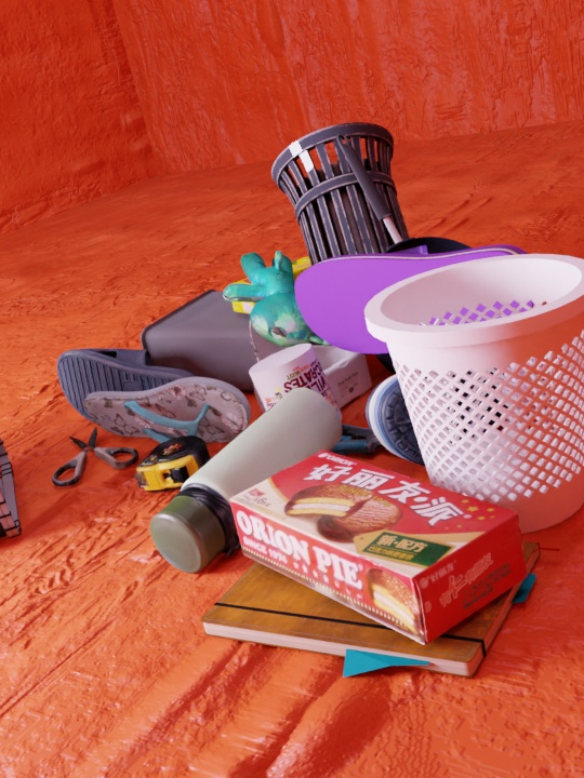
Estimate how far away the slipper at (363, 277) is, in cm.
105.7
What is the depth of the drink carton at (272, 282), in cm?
133.7
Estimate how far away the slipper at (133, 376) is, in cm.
129.9
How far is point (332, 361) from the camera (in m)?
1.163
